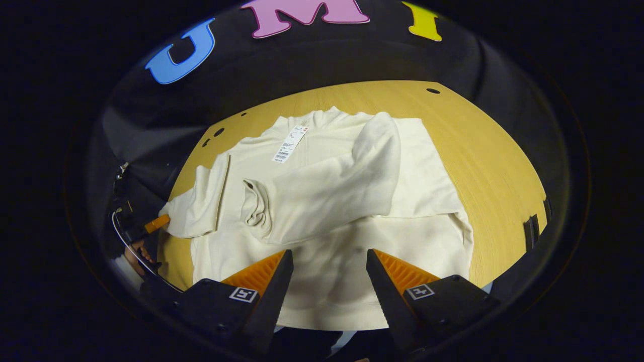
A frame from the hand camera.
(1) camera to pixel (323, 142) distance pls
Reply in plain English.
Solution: Estimated at 322 millimetres.
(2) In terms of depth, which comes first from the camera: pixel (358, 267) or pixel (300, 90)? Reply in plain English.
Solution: pixel (358, 267)
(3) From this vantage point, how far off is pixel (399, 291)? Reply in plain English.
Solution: It's 69 millimetres away.
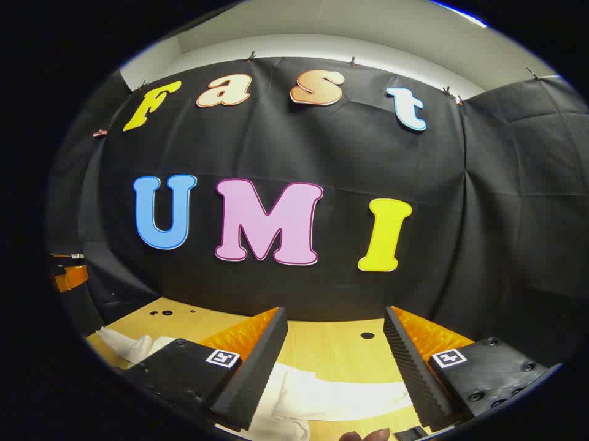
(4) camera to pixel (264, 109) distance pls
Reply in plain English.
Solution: Estimated at 695 millimetres.
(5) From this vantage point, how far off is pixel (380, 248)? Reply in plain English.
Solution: It's 701 millimetres away.
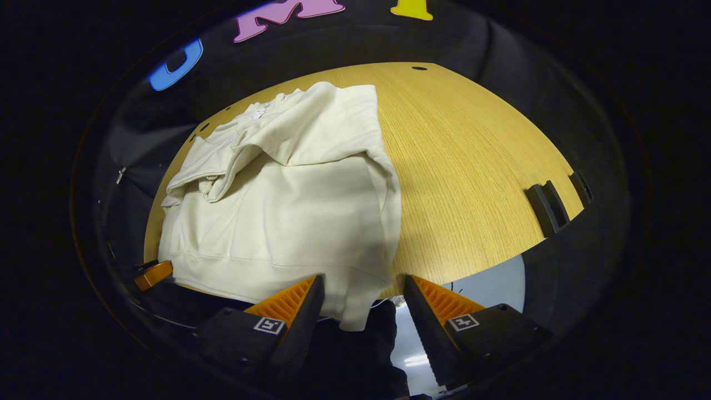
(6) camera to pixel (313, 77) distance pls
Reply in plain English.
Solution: Estimated at 475 millimetres.
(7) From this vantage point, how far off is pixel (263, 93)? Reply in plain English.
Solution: It's 489 millimetres away.
